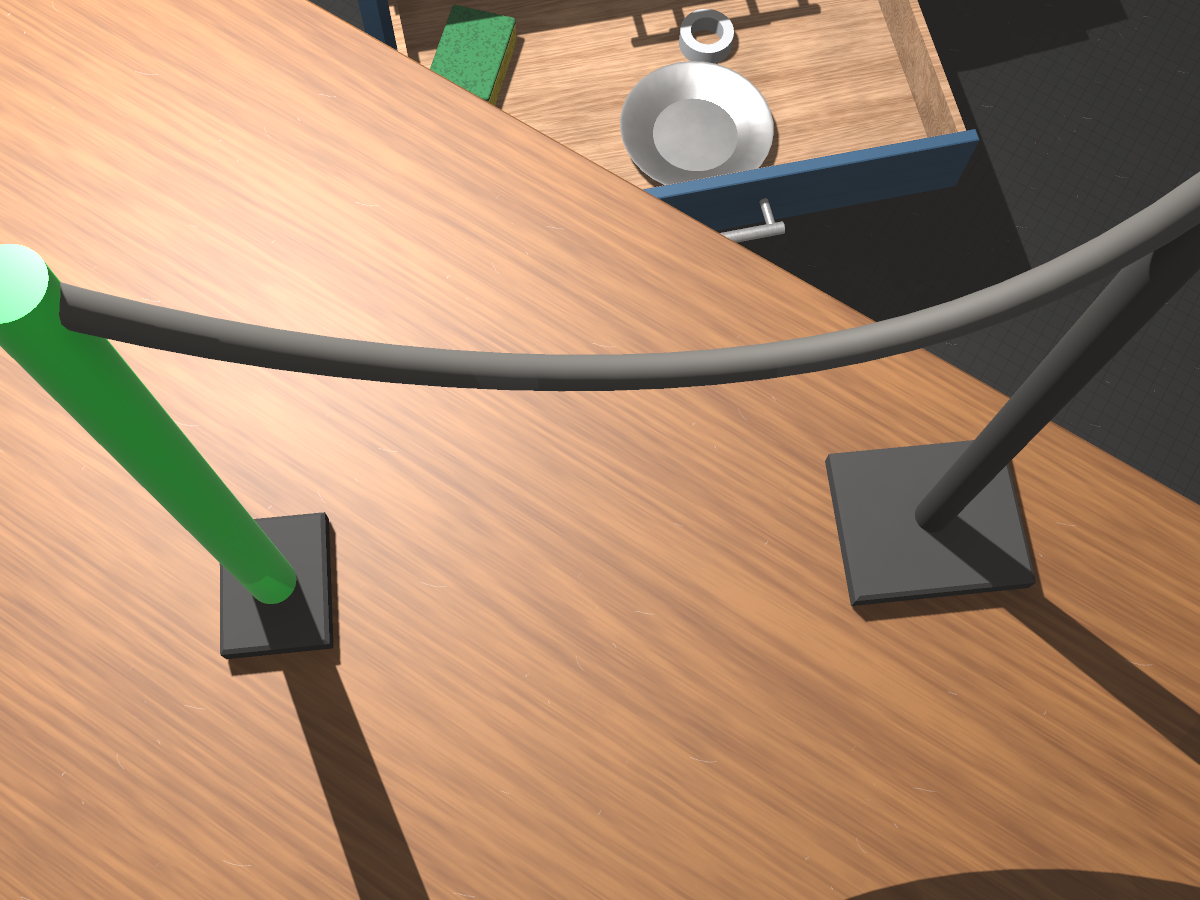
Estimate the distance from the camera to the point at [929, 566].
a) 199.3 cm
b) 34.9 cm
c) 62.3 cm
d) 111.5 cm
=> c
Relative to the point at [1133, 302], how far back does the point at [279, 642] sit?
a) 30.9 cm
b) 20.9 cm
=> b
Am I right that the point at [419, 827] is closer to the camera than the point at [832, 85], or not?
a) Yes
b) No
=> a
